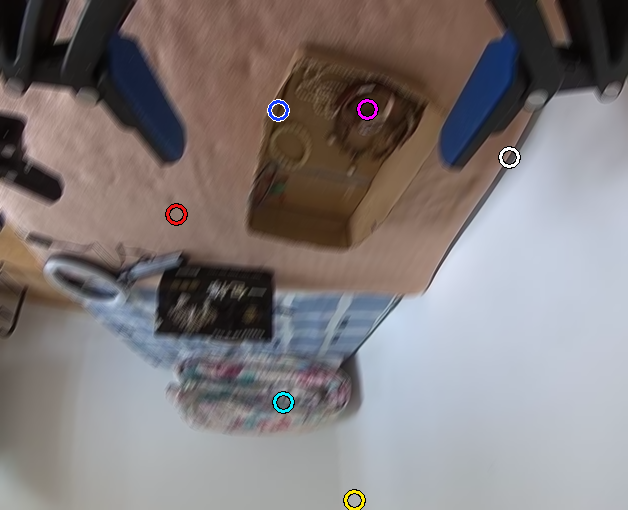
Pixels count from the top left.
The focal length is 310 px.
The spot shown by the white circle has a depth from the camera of 40.5 centimeters.
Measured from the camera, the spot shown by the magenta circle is 32.7 centimeters away.
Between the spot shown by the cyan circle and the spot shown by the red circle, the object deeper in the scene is the spot shown by the cyan circle.
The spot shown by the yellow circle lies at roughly 107.9 centimeters from the camera.
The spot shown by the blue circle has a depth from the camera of 32.8 centimeters.
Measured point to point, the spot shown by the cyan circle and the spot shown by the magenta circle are 110.3 centimeters apart.
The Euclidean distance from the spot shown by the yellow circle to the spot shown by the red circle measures 139.3 centimeters.
